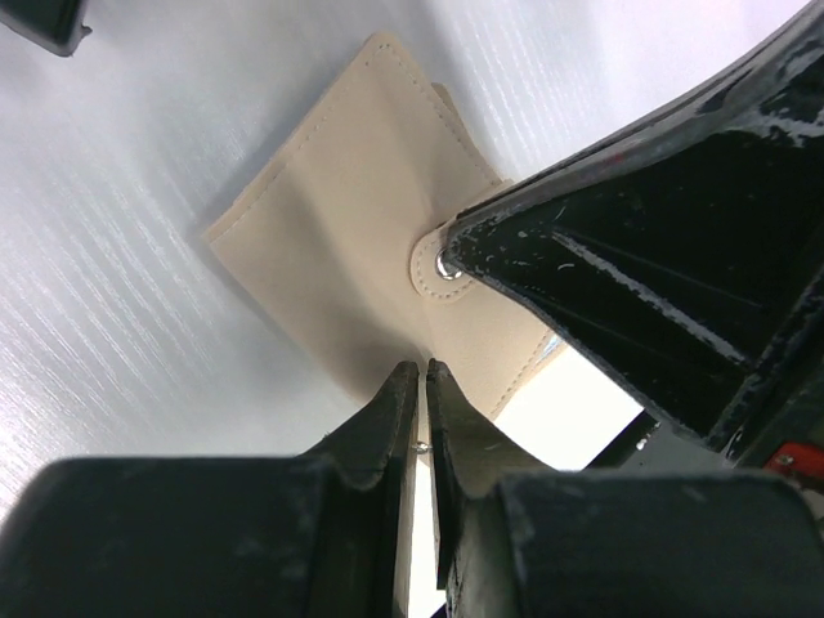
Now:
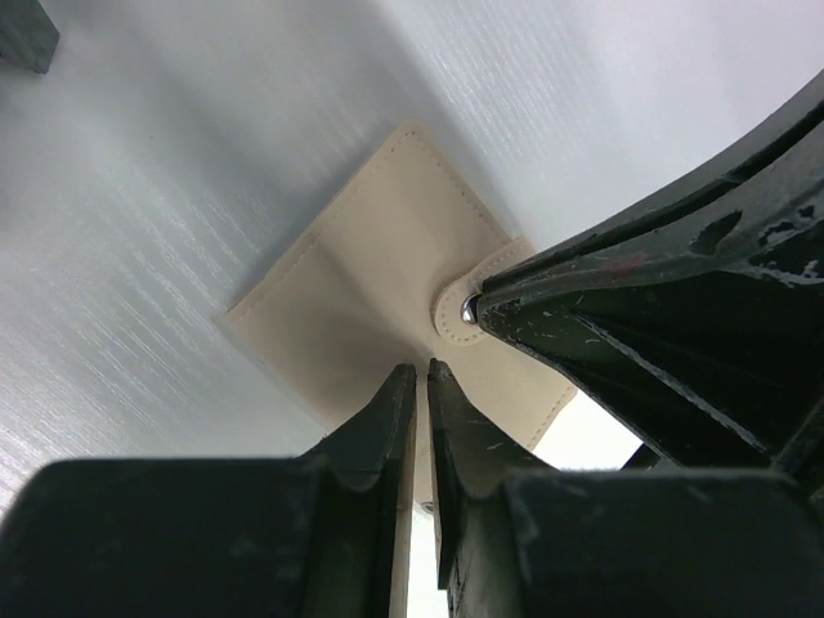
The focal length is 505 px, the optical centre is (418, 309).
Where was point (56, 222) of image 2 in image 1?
[173, 40]
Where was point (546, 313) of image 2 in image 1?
moved
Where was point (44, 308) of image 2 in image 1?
[147, 124]
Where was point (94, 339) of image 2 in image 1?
[188, 168]
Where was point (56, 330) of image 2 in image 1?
[154, 149]
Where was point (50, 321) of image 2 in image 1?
[151, 139]
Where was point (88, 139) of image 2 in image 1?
out of view
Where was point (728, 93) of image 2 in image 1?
hidden
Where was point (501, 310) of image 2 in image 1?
moved
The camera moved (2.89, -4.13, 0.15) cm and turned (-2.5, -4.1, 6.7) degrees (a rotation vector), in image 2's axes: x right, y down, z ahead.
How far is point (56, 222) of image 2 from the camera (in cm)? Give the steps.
Match in image 1: (173, 40)
Lens distortion: small
Corrected for the turn = (173, 40) rotated by (2.5, 4.1, -6.7) degrees = (181, 49)
Shift in y = 49 − 222 = -173 px
Pixels from centre = 49 − 309 = -260 px
Depth = (focal length × move down − pixels from centre × move ahead) / shift = (505 × (-4.13) − (-260) × 0.15) / (-173) = (-2085.65 − (-39)) / (-173) = -2046.65 / (-173) = 11.8 cm
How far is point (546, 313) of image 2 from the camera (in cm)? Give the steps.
Match in image 1: it moved, so can't triangulate
Depth ≈ 12.6 cm
